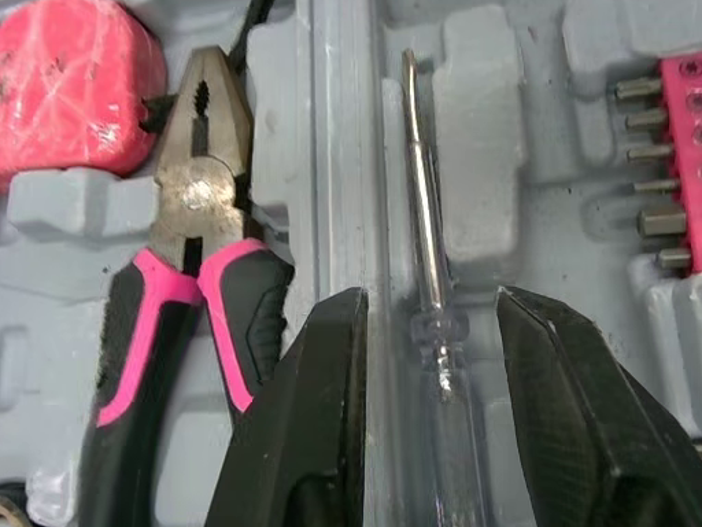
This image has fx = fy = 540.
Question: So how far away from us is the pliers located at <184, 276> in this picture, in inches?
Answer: About 5 in.

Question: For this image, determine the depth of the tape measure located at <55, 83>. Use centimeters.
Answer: About 16 cm.

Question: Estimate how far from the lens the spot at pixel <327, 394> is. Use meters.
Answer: About 0.07 m.

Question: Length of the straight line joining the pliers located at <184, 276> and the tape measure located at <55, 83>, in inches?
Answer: About 3 in.

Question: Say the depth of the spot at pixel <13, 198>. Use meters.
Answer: About 0.16 m.

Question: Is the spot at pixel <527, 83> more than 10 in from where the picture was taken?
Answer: No.

